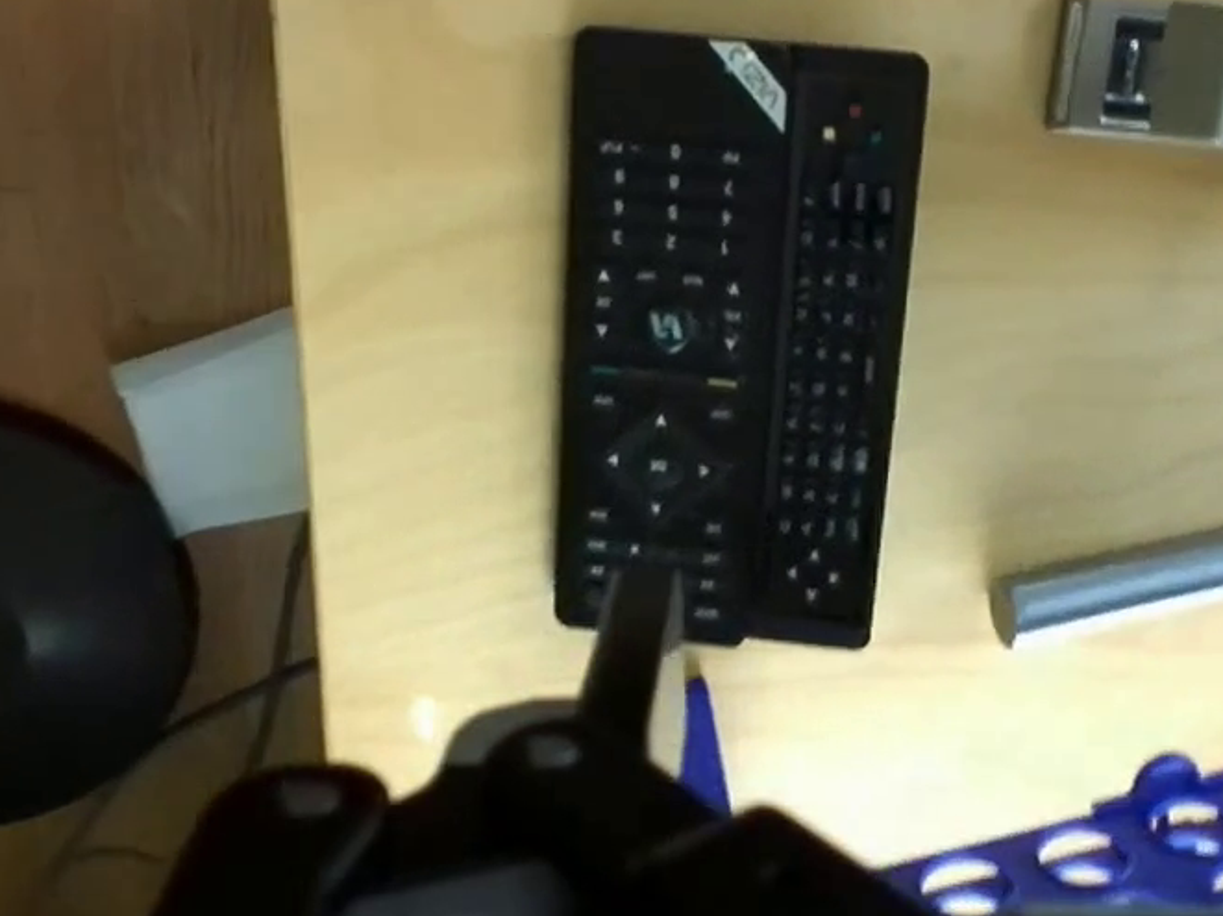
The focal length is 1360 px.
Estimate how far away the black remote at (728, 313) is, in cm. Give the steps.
Physical span ≈ 15.5 cm
Opposite edges: (701, 641), (752, 43)
Apparent span = √((752 − 701)² + (641 − 43)²) = 600 px
Distance from the camera = focal length × physical span / apparent span = 1360 × 15.5 / 600 = 35.1 cm
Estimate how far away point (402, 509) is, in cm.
36.6
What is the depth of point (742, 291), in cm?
34.5
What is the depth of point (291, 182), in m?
0.335
